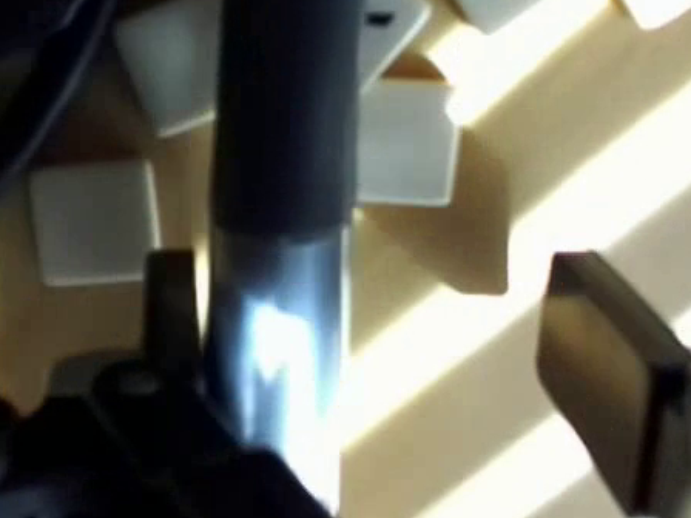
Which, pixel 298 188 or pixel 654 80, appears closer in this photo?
pixel 298 188

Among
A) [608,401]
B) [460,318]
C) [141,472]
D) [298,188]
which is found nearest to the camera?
[141,472]

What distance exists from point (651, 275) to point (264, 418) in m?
0.07

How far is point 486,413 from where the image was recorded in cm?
18.3

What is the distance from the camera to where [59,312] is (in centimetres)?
17.1

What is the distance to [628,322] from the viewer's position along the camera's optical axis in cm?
14.9

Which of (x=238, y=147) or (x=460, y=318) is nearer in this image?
(x=238, y=147)

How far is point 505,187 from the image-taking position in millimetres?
171

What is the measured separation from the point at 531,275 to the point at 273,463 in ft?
0.27

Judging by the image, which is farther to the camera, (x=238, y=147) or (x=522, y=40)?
(x=522, y=40)

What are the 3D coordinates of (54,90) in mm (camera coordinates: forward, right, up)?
(152, -40, 23)

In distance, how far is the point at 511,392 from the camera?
0.18 meters

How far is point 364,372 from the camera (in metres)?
0.18

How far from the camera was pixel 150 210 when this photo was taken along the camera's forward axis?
16.1 centimetres

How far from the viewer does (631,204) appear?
17.3 cm

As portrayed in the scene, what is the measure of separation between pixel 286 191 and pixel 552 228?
0.06 meters

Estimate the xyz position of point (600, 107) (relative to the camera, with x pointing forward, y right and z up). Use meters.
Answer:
(0.168, 0.036, 0.022)

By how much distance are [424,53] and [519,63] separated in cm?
1.3

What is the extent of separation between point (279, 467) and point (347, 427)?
0.260 feet

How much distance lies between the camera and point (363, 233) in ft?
0.56

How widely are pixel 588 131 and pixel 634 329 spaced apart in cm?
3.5

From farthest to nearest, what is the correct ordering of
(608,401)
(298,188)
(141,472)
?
(608,401)
(298,188)
(141,472)

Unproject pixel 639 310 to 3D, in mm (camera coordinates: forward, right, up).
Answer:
(151, 36, -6)
